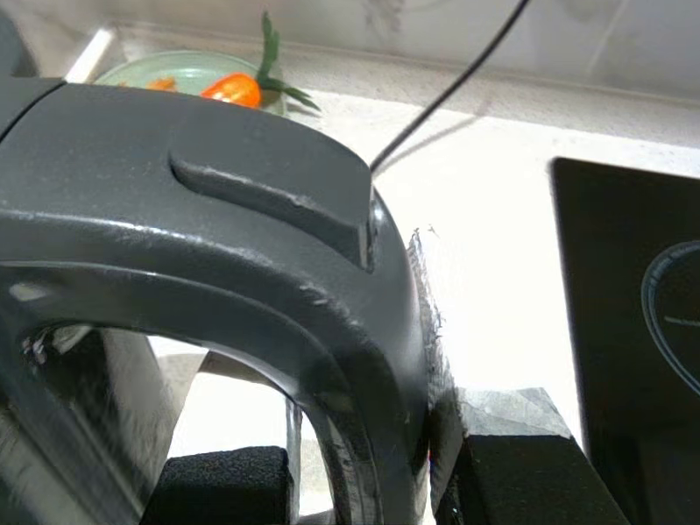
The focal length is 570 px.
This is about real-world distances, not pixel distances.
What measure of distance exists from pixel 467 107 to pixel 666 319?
278 millimetres

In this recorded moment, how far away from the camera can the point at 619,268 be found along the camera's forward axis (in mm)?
502

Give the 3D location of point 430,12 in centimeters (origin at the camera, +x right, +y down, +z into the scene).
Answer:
(7.4, -23.1, 54.0)

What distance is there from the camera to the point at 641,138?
608mm

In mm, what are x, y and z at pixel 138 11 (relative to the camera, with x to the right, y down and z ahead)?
(-212, -252, 559)

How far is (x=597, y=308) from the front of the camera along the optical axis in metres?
0.472

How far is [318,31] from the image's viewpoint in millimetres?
563

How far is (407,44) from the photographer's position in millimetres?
566

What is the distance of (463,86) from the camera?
59.2cm

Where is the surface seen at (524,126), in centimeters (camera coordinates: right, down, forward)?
(18.0, -14.0, 60.8)

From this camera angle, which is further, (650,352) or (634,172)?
(634,172)

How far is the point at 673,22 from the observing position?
0.531 m

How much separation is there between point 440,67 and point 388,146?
98mm

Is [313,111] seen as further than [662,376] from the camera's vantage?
Yes

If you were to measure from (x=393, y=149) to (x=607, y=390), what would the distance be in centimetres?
28.8

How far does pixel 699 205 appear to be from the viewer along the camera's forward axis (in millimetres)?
563

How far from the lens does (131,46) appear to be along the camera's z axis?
22.86 inches

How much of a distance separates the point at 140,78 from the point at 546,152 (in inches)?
16.44

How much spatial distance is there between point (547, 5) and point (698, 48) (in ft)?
0.483

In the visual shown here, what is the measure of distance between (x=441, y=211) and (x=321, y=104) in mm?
180
